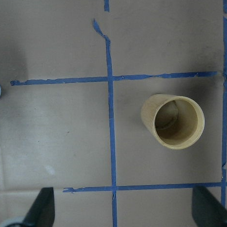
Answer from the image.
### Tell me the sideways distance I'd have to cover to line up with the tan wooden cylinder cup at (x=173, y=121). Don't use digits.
Thirteen centimetres to the right.

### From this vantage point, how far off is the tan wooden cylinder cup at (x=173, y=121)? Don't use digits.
Forty-six centimetres.

